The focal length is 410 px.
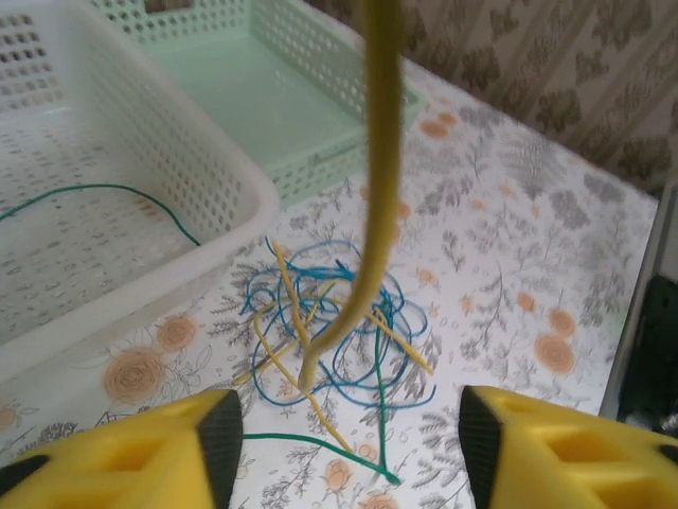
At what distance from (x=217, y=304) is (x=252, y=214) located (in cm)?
10.0

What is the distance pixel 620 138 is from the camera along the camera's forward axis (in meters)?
0.602

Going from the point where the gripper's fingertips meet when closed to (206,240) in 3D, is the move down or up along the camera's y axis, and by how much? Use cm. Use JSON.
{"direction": "up", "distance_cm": 4.8}

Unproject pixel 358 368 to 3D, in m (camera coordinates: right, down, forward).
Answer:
(0.013, 0.092, 0.335)

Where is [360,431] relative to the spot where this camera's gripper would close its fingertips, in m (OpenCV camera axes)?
(0.012, 0.096, 0.212)

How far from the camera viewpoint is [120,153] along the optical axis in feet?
1.371

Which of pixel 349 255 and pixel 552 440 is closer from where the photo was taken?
pixel 552 440

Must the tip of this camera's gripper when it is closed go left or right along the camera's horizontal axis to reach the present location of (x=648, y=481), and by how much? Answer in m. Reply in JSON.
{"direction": "right", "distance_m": 0.041}

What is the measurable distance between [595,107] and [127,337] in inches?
26.28

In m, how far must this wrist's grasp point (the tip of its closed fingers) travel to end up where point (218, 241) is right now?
0.184

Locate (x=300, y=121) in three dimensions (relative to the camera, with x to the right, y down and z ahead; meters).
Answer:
(-0.053, -0.166, 0.513)

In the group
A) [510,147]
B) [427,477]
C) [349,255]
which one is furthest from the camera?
[510,147]

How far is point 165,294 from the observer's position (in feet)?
0.760

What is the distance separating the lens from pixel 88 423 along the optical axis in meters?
0.273

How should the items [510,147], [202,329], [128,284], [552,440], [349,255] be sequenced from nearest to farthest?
[552,440]
[128,284]
[202,329]
[349,255]
[510,147]

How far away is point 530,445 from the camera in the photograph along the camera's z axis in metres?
0.065

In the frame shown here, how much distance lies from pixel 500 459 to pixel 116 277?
0.337m

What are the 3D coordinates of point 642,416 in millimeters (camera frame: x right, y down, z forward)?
(261, 140, 355)

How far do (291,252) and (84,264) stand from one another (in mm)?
173

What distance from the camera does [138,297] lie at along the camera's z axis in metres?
0.223

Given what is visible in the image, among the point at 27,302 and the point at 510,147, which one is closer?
the point at 27,302

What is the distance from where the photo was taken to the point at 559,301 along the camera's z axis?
424 millimetres

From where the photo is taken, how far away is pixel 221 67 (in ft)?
1.801

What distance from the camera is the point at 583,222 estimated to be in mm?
511

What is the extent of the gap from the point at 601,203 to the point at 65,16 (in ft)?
2.125

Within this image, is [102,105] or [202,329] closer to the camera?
[202,329]

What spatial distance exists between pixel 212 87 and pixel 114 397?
38.9 centimetres
